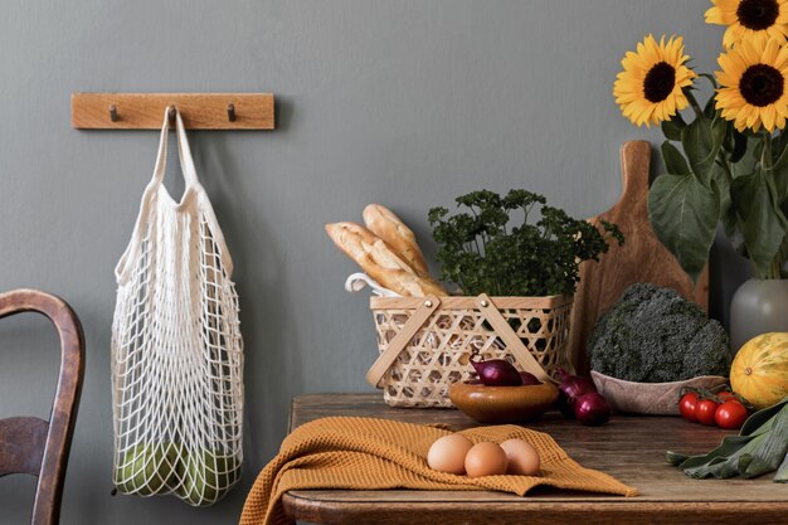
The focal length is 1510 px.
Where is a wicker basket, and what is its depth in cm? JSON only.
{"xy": [457, 338], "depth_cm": 217.0}
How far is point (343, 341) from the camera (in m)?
2.400
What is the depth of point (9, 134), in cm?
235.8
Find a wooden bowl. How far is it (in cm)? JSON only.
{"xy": [648, 393], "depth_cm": 215.4}
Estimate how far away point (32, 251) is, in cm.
236.5
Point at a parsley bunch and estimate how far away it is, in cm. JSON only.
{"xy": [515, 246], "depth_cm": 214.3}
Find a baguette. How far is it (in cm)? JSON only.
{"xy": [380, 261], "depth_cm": 226.2}
